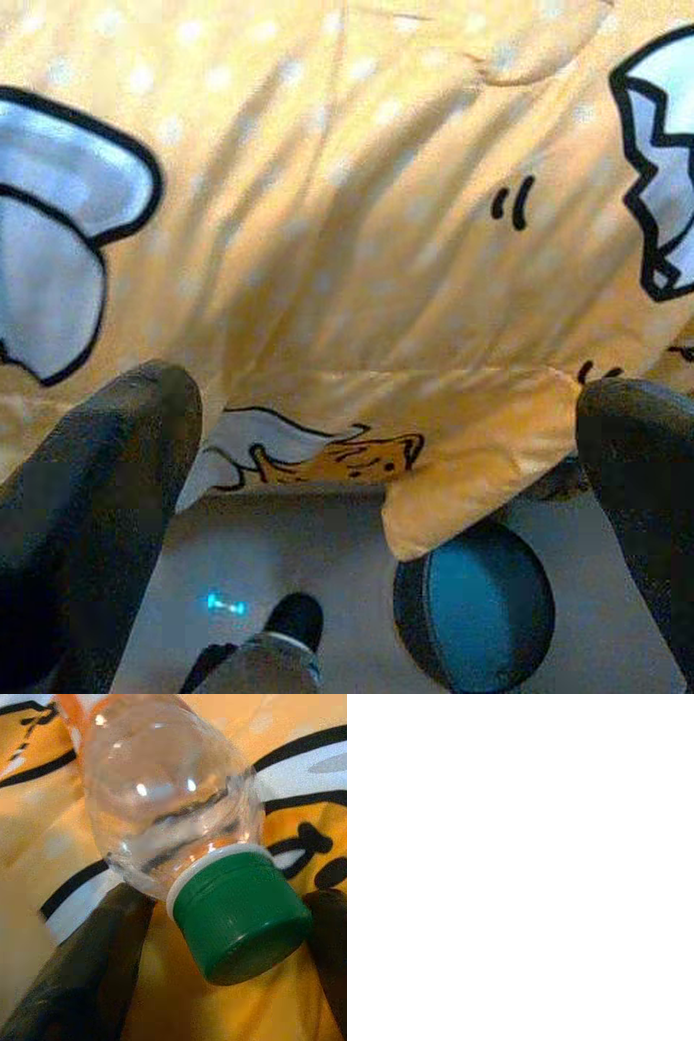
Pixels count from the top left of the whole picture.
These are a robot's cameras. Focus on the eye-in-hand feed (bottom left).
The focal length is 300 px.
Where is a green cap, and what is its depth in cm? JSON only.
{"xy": [241, 915], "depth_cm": 6.6}
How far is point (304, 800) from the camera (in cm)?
10.7
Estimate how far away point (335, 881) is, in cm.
9.7
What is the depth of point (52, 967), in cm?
6.1
